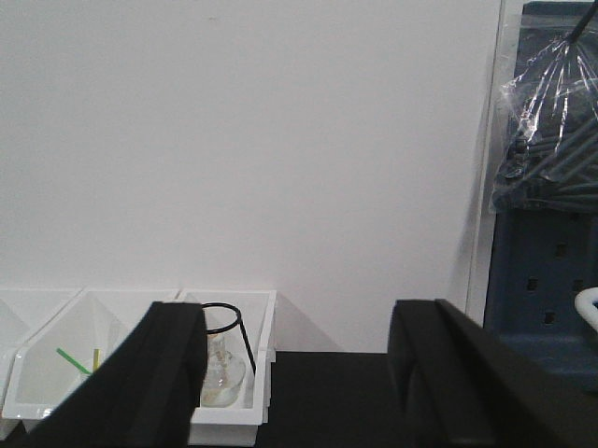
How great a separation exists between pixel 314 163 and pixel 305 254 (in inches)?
5.87

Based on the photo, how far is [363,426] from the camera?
0.624 metres

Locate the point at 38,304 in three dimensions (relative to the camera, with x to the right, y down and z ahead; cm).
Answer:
(-42.7, 15.4, 76.9)

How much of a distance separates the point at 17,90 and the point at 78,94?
9.1 centimetres

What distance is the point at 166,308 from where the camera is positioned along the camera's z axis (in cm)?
10.5

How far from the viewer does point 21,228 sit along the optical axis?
74.6 centimetres

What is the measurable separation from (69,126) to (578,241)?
78.3 centimetres

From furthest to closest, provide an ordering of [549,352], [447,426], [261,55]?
[549,352]
[261,55]
[447,426]

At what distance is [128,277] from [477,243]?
0.564 m

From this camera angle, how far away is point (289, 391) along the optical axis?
691 millimetres

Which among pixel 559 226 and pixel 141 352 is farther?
pixel 559 226

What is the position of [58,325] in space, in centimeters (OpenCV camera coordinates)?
(-34.2, 16.3, 66.7)

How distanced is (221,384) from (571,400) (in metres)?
0.630

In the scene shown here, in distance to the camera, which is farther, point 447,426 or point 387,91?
point 387,91

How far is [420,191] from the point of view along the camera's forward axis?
71.9 centimetres

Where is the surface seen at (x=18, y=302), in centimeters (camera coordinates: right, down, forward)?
(-46.1, 15.1, 77.0)

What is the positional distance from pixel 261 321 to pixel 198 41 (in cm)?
43.5

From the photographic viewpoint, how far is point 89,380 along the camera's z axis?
8.2cm

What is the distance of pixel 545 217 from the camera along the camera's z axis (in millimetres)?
693

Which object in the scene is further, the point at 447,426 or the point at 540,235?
the point at 540,235

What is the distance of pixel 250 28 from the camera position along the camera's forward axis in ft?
2.162

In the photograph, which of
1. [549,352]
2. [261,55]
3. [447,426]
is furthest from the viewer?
[549,352]

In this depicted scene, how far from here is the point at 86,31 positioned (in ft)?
2.179
